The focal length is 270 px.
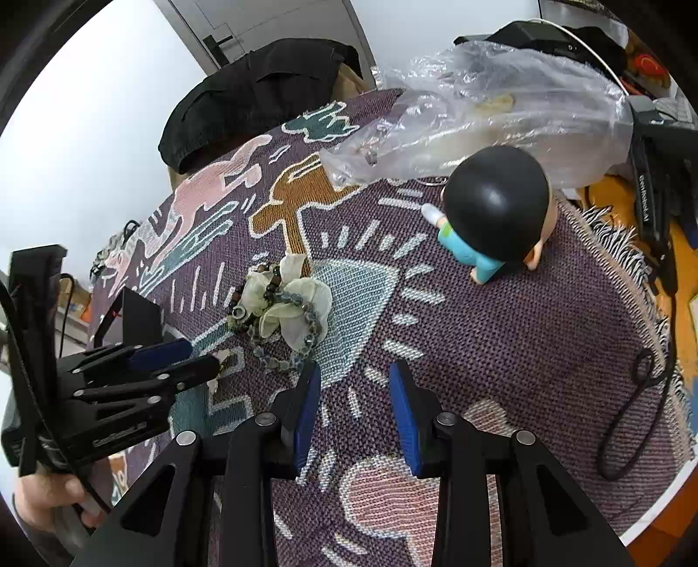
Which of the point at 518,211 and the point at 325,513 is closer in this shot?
the point at 518,211

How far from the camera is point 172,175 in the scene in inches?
19.45

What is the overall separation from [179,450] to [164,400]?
77 millimetres

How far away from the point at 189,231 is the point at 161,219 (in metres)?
0.126

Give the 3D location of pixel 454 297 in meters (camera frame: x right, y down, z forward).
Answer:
(0.067, -0.002, 0.170)

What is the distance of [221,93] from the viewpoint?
1.361 feet

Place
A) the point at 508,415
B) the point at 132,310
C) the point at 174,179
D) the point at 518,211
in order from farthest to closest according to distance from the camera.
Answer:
the point at 174,179
the point at 132,310
the point at 508,415
the point at 518,211

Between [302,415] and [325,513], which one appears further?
[325,513]

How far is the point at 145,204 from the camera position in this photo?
52.85 inches

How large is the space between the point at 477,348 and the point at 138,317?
0.328 meters

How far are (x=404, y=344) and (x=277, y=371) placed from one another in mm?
95

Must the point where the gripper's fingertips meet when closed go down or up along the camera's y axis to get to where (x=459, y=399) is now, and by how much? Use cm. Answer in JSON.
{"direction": "down", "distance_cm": 2.1}

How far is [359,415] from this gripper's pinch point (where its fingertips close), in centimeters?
4.3

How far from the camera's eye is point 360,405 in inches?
6.25

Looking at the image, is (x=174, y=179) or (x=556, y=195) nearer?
(x=556, y=195)

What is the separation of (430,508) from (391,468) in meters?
0.036

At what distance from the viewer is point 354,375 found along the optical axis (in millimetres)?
170

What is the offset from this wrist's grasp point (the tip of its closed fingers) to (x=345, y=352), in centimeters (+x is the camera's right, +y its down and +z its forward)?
(-0.6, -0.1, 4.9)

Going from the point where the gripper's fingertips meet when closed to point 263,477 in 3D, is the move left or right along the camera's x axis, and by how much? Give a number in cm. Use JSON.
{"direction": "left", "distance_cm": 2.4}

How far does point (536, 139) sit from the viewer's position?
11.3cm

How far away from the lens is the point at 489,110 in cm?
15.0

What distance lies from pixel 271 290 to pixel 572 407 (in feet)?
0.761

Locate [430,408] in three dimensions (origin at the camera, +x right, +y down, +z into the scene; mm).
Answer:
(26, 37, 84)

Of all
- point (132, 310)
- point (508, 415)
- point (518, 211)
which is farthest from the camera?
point (132, 310)

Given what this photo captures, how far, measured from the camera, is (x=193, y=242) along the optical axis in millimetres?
315

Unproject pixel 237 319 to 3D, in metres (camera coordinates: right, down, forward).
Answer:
(-0.102, 0.017, 0.222)

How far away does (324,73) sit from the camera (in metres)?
0.392
